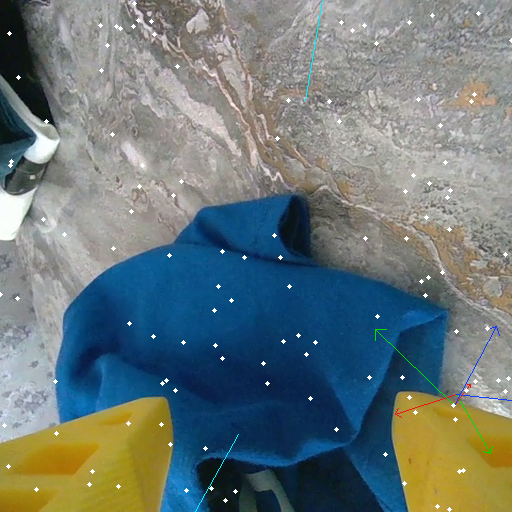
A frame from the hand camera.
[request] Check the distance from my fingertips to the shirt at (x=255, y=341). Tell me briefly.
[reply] The gap is 53 mm.
